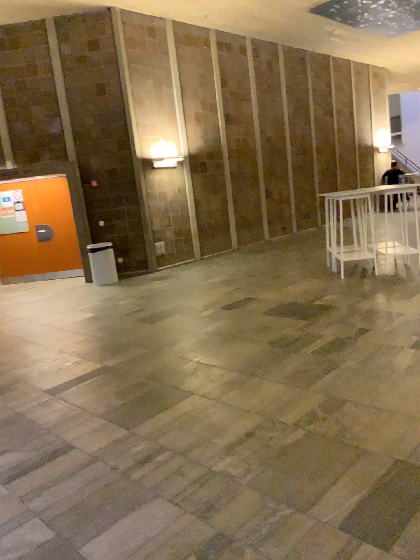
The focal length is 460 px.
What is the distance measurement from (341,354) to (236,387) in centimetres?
95

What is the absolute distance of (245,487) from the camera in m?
2.25

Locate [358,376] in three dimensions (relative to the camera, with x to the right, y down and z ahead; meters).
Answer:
(1.06, 0.73, 3.30)

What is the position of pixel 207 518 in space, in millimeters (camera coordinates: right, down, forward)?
(-5, 1091, 2074)

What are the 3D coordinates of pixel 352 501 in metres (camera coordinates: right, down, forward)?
(0.64, 1.01, 2.07)

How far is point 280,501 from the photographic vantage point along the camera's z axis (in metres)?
2.13

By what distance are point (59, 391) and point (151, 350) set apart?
3.19 feet

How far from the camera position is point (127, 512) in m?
2.18

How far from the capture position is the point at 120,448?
2.74 meters

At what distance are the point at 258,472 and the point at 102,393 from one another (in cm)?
159

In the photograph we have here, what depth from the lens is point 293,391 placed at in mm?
3199

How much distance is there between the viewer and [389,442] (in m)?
2.47

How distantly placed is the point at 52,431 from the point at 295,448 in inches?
62.6

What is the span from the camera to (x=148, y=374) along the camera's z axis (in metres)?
3.81

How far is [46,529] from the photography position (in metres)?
2.14

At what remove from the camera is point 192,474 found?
2.41 metres
